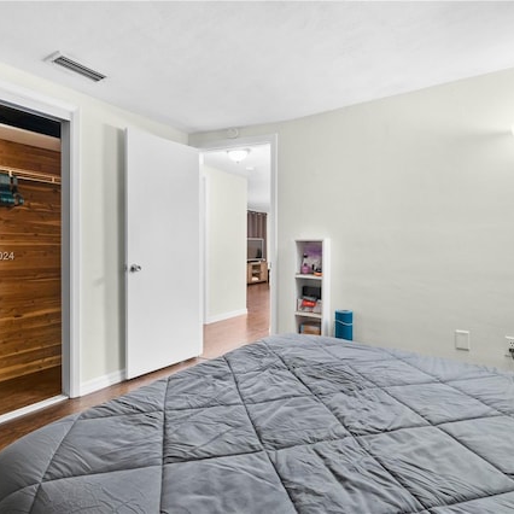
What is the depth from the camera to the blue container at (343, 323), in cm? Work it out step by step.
Opposite edges: (344, 309), (343, 339)
True size across the view ≈ 25.6 cm
Apparent size = √((344 - 343)² + (339 - 309)²) = 30 px
Focal length ≈ 350 px
Distance from the camera = focal length × true size / apparent size = 350 × 25.6 / 30 = 298.7 cm
